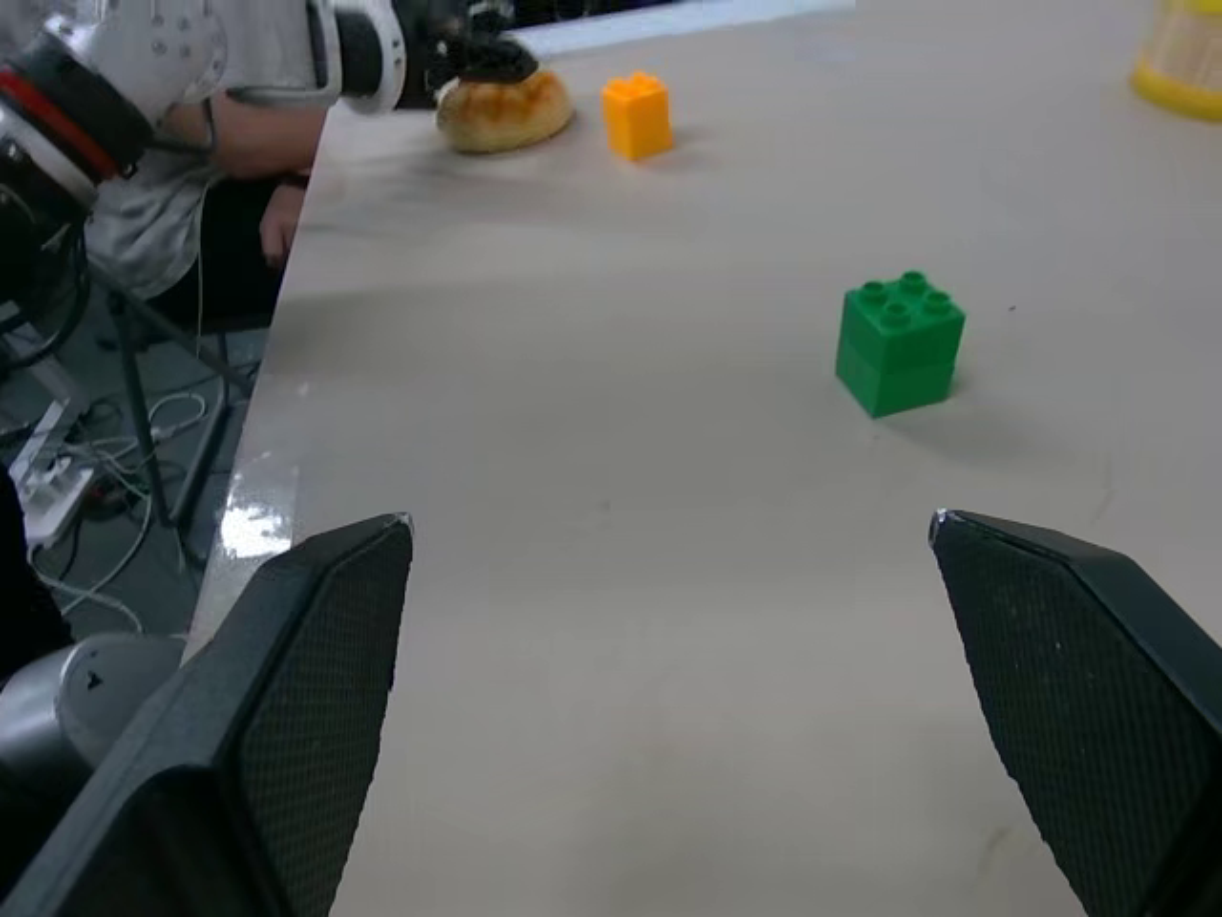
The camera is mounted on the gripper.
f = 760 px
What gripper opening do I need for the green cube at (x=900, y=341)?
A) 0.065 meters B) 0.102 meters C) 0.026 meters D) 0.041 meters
D)

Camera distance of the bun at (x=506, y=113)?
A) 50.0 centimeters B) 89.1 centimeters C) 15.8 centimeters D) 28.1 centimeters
A)

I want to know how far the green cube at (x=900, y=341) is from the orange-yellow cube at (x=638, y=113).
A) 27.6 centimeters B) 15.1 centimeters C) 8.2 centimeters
A)

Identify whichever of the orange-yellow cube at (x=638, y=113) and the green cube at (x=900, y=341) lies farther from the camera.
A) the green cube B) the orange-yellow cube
B)

